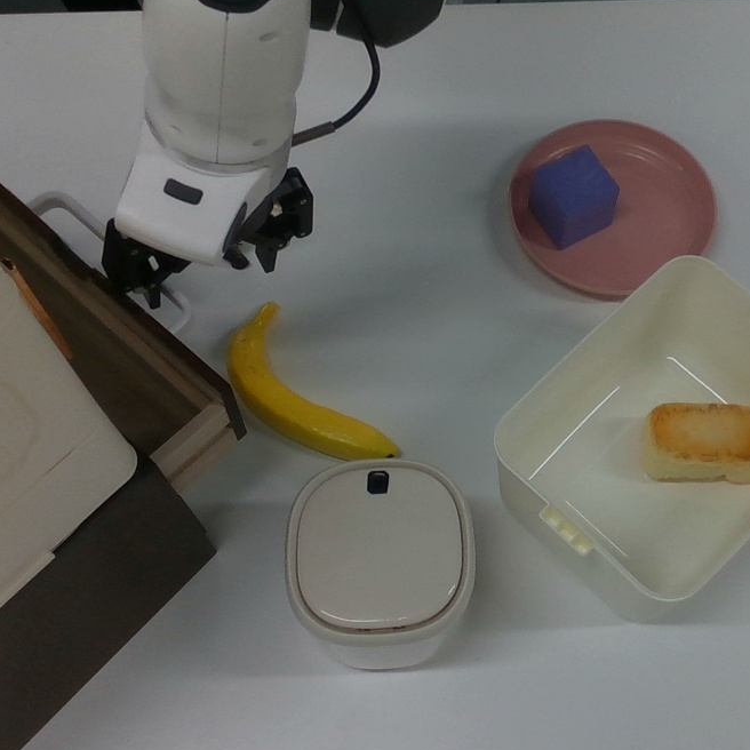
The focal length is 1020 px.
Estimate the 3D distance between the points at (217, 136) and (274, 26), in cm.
8.9
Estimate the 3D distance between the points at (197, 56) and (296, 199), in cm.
22.3
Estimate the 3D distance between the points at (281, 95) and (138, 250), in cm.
19.2
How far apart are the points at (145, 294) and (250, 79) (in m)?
0.279
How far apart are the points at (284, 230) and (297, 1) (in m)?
0.282
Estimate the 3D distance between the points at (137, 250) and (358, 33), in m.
0.211
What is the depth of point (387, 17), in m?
0.598
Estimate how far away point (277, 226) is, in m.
0.777
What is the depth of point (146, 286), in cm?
73.9
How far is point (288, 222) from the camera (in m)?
0.778
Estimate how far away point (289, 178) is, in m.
0.735
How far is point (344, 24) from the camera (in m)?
0.607
